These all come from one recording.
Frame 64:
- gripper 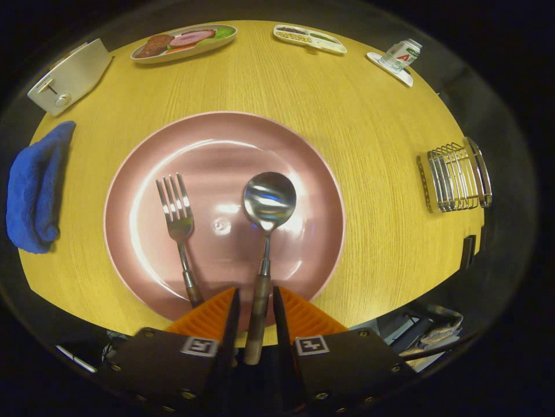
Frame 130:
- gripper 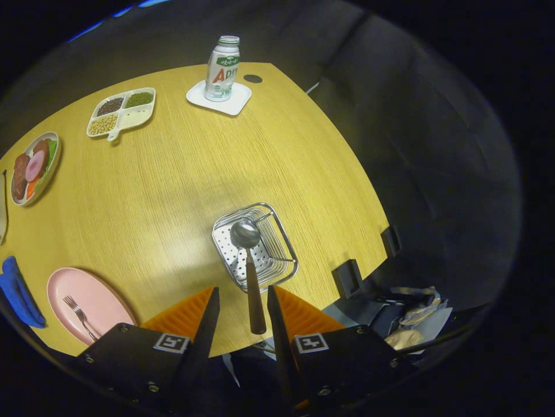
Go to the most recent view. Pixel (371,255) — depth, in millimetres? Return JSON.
{"estimate_mm": 394}

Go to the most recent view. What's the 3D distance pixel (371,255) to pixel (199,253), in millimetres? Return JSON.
{"estimate_mm": 377}

